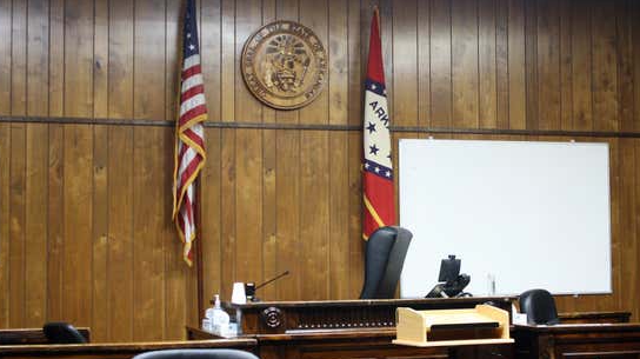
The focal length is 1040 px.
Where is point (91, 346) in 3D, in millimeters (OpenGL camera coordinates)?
(-1075, -785, -4902)

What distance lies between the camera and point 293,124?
25.8 ft

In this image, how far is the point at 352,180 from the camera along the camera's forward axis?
26.2 feet

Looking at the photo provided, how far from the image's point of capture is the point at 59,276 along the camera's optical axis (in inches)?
285

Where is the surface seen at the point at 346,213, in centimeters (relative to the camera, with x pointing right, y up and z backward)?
(20, -26, -794)

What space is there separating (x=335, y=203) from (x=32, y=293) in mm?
2312

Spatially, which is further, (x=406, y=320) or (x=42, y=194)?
(x=42, y=194)

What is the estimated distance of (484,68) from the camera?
840 centimetres

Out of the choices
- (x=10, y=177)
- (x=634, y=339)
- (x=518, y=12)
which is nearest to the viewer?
(x=634, y=339)

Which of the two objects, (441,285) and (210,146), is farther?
(210,146)

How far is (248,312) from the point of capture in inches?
221

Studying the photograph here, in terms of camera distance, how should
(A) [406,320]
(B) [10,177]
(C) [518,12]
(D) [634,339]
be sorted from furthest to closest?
(C) [518,12]
(B) [10,177]
(D) [634,339]
(A) [406,320]

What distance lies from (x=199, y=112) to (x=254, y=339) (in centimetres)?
249

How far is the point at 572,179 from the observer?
858 centimetres

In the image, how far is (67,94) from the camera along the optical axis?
735cm

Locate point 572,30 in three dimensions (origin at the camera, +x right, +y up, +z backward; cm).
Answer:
(209, 124, -867)

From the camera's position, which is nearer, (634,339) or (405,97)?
(634,339)

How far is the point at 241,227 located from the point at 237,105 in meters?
0.91

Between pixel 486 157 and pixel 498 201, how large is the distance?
0.37m

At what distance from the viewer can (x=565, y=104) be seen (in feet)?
28.2

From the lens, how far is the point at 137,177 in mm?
7468

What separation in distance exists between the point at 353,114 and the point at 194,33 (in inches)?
54.4

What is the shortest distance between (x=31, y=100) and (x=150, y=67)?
2.87 ft
